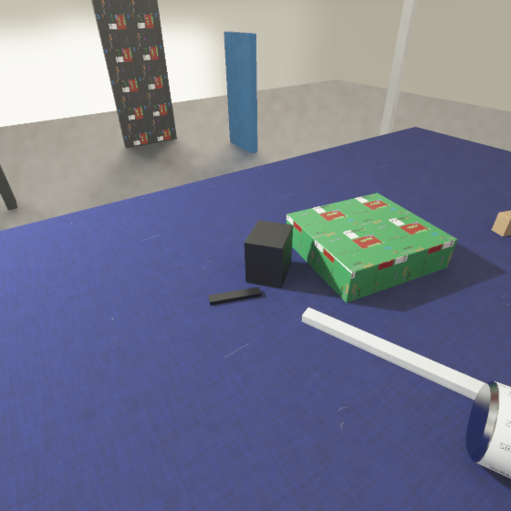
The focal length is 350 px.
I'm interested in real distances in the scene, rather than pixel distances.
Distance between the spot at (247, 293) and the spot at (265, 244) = 0.07 metres
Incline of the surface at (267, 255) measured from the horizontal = 90°
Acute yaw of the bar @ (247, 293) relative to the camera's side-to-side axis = 14°
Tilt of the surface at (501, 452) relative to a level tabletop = 69°
